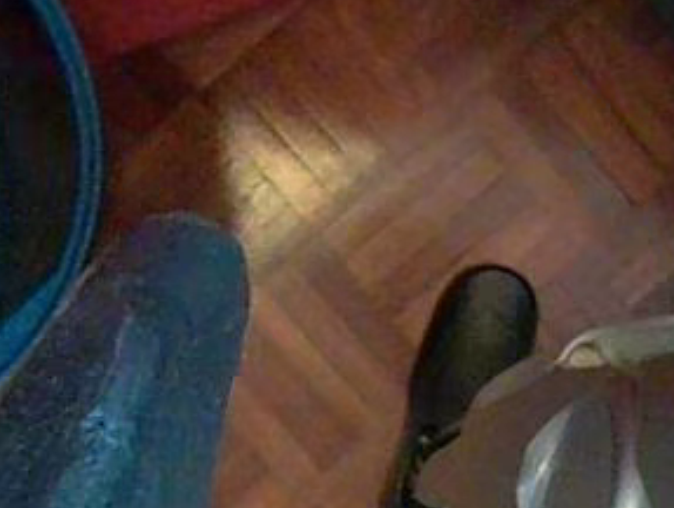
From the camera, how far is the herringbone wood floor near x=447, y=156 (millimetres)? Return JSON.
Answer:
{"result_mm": 636}
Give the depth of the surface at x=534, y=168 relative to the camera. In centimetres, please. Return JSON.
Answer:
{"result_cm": 63.3}
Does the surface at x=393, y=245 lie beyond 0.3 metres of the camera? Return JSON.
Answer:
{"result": true}
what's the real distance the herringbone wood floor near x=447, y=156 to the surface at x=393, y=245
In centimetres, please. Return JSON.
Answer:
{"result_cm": 7.0}
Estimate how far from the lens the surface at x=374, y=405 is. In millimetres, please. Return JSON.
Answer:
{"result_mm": 649}
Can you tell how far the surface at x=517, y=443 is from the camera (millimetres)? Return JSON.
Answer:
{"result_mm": 320}
